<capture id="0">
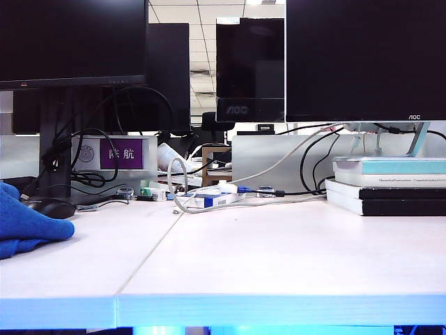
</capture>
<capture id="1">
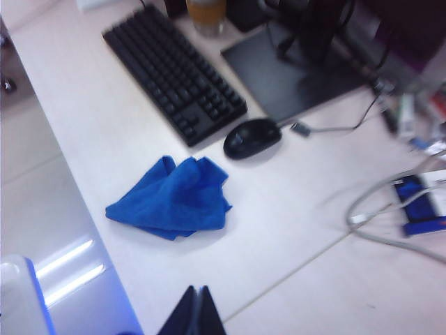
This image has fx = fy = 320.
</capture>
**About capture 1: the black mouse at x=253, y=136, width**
61 mm.

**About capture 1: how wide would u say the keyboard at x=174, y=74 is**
135 mm.

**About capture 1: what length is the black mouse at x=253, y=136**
109 mm.

